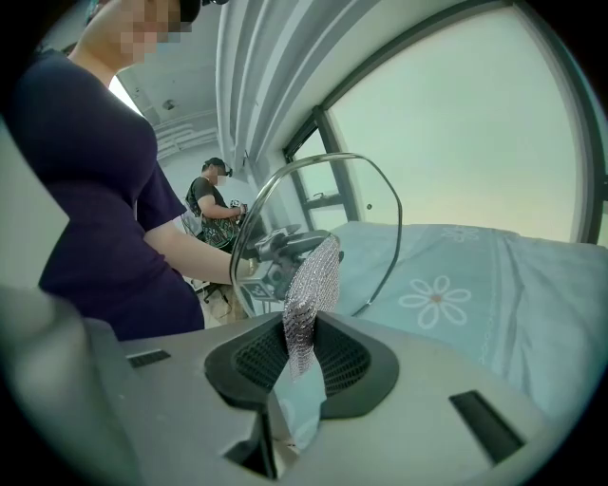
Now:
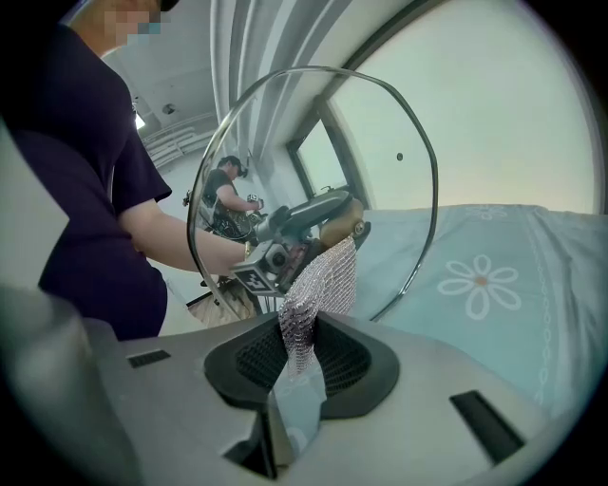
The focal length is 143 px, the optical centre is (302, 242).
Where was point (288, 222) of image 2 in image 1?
[284, 248]
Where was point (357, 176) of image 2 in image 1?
[349, 186]
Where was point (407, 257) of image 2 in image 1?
[379, 273]
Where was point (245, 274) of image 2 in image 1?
[251, 286]
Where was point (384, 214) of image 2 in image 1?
[369, 228]
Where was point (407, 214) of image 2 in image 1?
[388, 229]
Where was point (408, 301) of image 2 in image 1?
[372, 310]
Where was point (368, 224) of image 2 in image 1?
[341, 255]
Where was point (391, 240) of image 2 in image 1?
[370, 255]
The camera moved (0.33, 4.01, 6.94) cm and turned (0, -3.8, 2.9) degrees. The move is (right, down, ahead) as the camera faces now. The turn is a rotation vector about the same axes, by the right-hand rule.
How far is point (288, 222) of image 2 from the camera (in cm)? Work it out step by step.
Same point in image 1: (284, 248)
Lens distortion: small
Without the rotation = (284, 248) rotated by (0, 3.8, -2.9) degrees = (294, 249)
Disparity in y = 249 - 222 = 27 px
Pixels from centre = 249 - 242 = 7 px
Depth = (focal length · move down - pixels from centre · move ahead) / disparity = (143 · 4.01 - 7 · 6.94) / 27 = (573.43 - 48.58) / 27 = 524.85 / 27 = 19.4 cm
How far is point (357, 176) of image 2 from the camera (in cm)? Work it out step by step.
Same point in image 1: (349, 186)
Lens distortion: too large to triangulate
Estimated depth ≈ 115.6 cm
